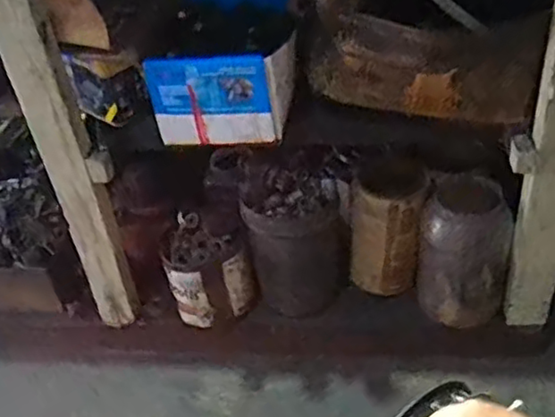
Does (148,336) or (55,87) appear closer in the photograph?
(55,87)

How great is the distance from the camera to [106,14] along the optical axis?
39.88 inches

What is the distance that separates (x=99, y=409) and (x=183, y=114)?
0.543m

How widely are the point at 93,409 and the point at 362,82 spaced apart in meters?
0.724

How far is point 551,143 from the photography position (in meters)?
0.890

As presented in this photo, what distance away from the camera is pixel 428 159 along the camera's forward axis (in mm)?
1158

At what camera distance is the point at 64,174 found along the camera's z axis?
100.1 centimetres

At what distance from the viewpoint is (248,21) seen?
108.1 centimetres

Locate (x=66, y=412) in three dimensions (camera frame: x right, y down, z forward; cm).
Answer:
(-37.0, 35.8, 114.4)

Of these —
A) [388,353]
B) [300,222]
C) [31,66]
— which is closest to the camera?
[31,66]

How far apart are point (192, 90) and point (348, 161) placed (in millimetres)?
321

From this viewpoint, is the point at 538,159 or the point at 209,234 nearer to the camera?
the point at 538,159

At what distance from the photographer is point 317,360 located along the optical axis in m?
1.152

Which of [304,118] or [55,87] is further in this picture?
[304,118]

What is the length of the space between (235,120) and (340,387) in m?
0.509

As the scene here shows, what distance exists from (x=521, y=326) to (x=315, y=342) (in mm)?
354

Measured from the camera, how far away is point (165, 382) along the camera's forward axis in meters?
1.180

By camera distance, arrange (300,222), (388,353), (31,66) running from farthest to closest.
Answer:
(388,353) > (300,222) > (31,66)

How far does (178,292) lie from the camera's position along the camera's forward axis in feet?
3.702

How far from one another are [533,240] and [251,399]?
556 mm

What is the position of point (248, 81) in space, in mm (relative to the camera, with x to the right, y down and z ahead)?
(-41, -177, 909)

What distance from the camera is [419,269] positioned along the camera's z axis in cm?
112.7

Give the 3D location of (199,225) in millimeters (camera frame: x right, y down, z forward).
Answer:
(-133, 28, 1116)
